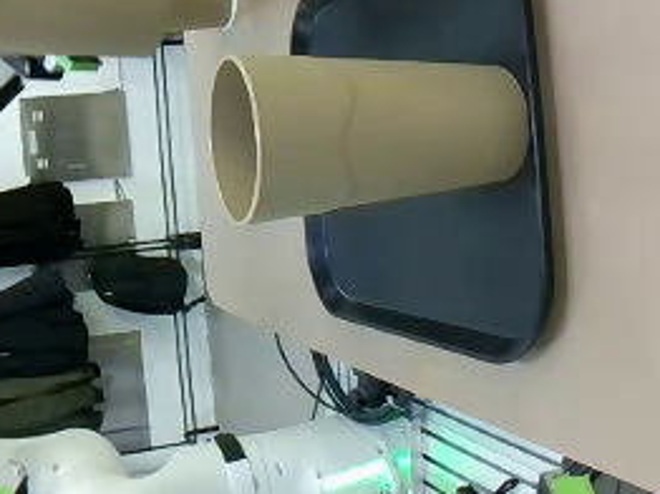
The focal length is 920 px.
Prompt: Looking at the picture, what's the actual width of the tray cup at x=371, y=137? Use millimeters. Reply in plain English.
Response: To grasp the tray cup at x=371, y=137, the gripper must open about 74 millimeters.

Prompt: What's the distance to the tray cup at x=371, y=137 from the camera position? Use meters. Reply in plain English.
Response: The camera sees the tray cup at x=371, y=137 at a depth of 0.442 meters.

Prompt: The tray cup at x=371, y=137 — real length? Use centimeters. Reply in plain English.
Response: A ruler laid along the tray cup at x=371, y=137 would read about 17.3 centimeters.

